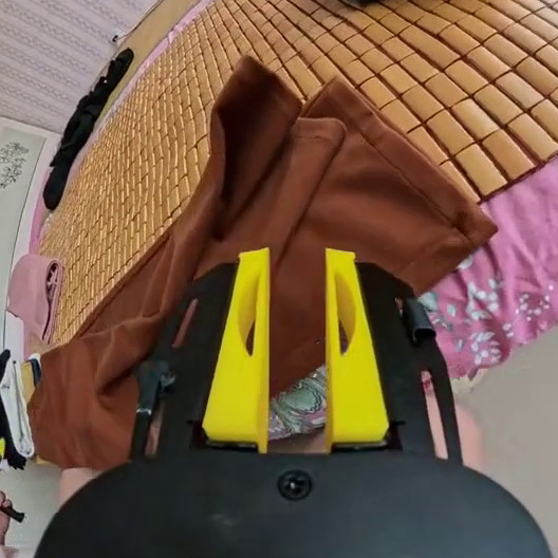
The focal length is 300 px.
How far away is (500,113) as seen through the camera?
0.469ft

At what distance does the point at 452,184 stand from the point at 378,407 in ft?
0.48

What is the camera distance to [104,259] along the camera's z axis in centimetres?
48.6

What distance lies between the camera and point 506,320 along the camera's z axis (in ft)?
0.47

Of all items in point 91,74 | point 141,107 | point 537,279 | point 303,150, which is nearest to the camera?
point 537,279

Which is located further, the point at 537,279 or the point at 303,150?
the point at 303,150

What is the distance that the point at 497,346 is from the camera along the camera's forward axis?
15.6 centimetres

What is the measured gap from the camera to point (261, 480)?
48 millimetres

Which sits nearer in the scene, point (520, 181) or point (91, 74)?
point (520, 181)

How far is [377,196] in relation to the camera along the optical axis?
0.19 metres

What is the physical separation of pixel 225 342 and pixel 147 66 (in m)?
0.89

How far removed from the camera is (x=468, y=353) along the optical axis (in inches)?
6.32

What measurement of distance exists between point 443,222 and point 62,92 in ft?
6.57

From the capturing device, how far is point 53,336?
641 millimetres

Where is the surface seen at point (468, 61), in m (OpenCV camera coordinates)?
(0.145, -0.164, 0.158)

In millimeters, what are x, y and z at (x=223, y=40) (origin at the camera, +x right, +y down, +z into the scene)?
(-102, -399, 397)

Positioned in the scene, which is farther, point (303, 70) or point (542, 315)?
point (303, 70)

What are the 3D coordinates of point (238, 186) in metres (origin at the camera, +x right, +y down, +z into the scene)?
(-0.037, -0.081, 0.252)

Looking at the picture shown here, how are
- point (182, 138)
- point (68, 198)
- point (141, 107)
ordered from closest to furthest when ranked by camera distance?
point (182, 138) < point (141, 107) < point (68, 198)

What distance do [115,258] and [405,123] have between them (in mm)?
459

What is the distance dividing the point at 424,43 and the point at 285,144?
0.503 ft

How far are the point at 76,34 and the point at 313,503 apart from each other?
1917mm

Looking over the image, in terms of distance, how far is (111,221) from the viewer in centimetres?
50.5
